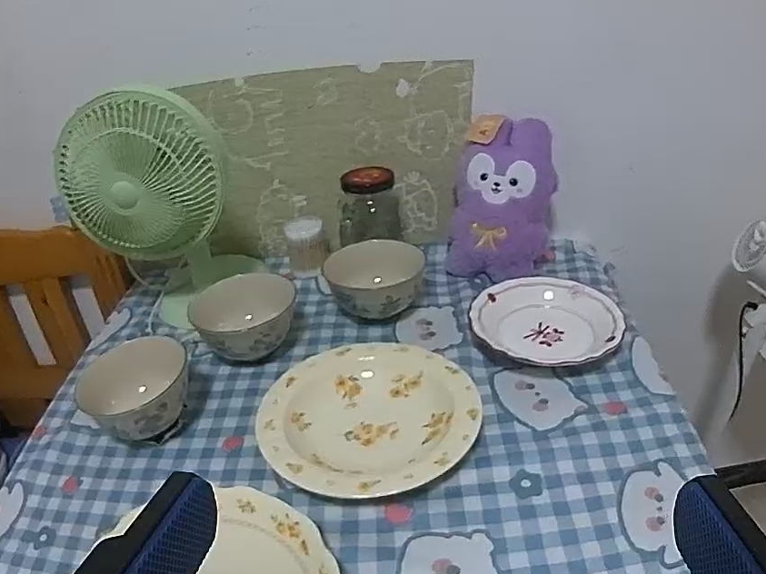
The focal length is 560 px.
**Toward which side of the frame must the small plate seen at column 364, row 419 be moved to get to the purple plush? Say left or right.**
Right.

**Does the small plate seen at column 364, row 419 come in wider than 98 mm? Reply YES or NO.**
YES.

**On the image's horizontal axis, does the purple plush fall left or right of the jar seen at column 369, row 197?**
Right.

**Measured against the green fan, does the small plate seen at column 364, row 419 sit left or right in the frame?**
Right.

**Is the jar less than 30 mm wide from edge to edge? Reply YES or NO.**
NO.

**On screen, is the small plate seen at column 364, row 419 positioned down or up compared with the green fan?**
Down.

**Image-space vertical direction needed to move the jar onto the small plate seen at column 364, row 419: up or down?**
Down.

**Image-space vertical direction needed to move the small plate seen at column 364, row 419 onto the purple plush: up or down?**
Up.

